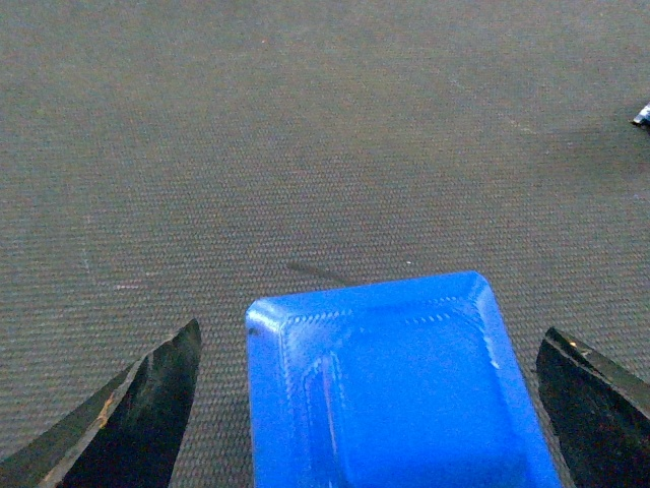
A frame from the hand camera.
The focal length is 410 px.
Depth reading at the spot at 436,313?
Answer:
7.8 cm
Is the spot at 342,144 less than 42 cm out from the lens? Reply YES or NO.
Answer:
YES
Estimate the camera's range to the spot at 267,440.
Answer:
6.7 cm
